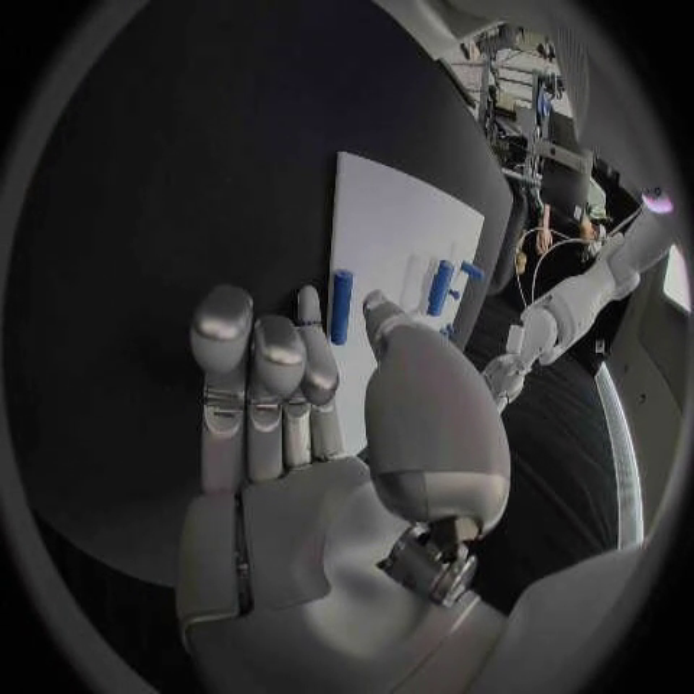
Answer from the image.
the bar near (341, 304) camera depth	0.154 metres
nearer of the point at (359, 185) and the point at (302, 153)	the point at (302, 153)
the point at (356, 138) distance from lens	0.114 metres
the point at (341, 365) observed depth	0.212 metres
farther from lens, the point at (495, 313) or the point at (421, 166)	the point at (495, 313)
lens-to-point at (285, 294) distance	0.142 metres
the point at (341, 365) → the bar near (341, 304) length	0.072 metres
